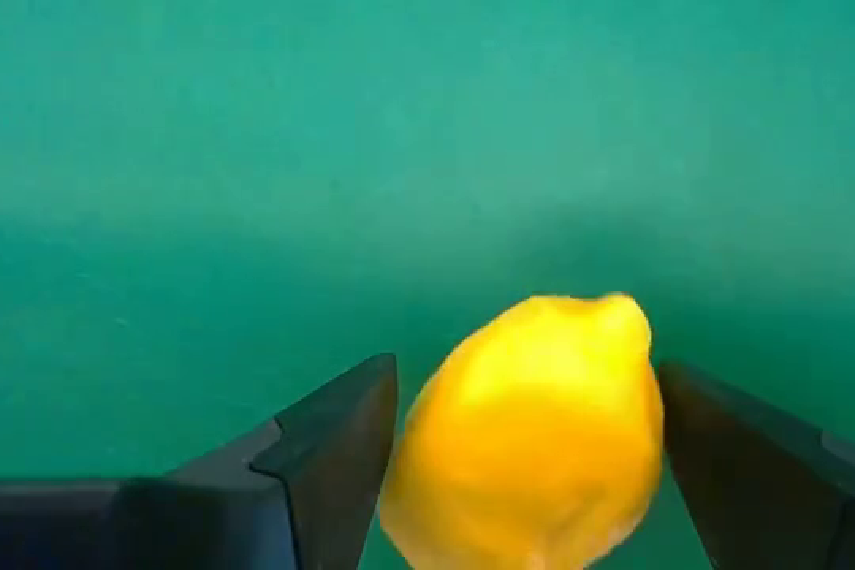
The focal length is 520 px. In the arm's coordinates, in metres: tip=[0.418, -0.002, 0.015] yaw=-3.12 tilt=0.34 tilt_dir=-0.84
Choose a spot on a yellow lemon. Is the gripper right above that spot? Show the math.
Yellow lemon: at (529, 429)
Spot straight below the gripper: (533, 374)
Error right in the image ≈ 0.003 m
Error up in the image ≈ -0.002 m
Image right, in the arm's axes = (cos(yaw), sin(yaw)) = (cos(-3.12), sin(-3.12)) = (-1.000, -0.022)
Image up, in the arm's axes = (-sin(yaw), cos(yaw)) = (0.022, -1.000)
Move = error right × image right + error up × image up = 0.003 × (-1.000, -0.022) + (-0.002) × (0.022, -1.000) = (-0.003, 0.002) m
New position = tip + move = (0.418, -0.002) + (-0.003, 0.002) = (0.415, 0.000) m
Distance to move = √((-0.003)² + 0.002²) = 0.004 m
Lined up (within 0.02 m)? 0.004 < 0.02, so yes
